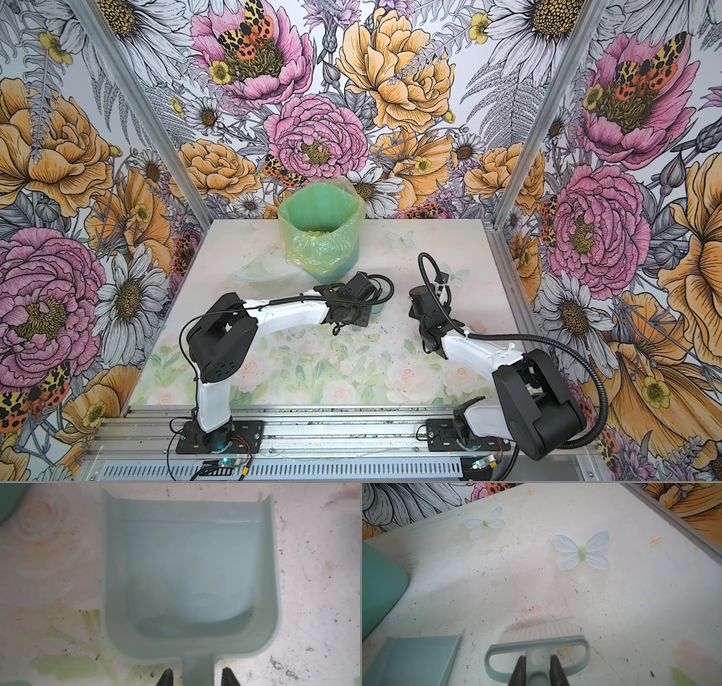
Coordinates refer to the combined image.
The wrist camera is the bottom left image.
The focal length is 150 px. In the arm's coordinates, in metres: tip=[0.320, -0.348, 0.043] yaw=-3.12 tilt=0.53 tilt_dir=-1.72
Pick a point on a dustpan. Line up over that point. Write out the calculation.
Dustpan: at (191, 572)
Spot straight below the gripper: (193, 660)
Gap right in the picture ≈ -0.003 m
Gap up in the picture ≈ 0.066 m
Picture right, in the arm's axes = (cos(yaw), sin(yaw)) = (cos(-3.12), sin(-3.12)) = (-1.000, -0.022)
Picture up, in the arm's axes = (-sin(yaw), cos(yaw)) = (0.022, -1.000)
Move = gap right × picture right + gap up × picture up = -0.003 × (-1.000, -0.022) + 0.066 × (0.022, -1.000) = (0.004, -0.066) m
Target = tip + move = (0.320, -0.348) + (0.004, -0.066) = (0.324, -0.414) m
Length of the move = √(0.004² + (-0.066)²) = 0.066 m
Lined up to begin with (within 0.02 m)? 0.066 ≥ 0.02, so no
